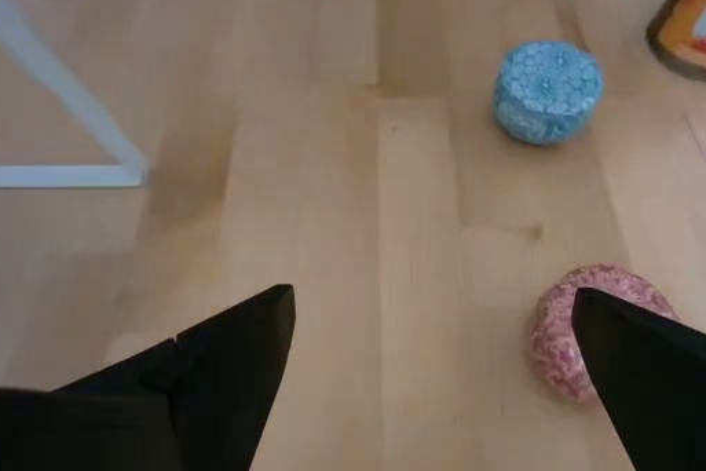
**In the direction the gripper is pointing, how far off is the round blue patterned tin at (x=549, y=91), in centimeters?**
17.6 centimeters

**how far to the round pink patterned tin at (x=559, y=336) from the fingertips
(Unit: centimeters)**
11.0 centimeters

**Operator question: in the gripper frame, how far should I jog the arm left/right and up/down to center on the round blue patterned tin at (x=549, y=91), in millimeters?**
83 millimeters right and 41 millimeters up

